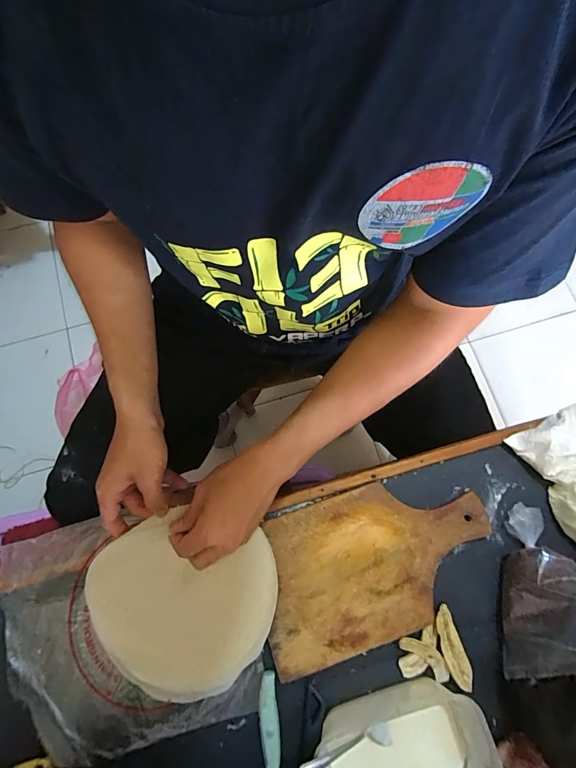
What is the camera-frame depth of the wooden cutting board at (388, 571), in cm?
44.9
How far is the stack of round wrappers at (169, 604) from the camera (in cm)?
41.4
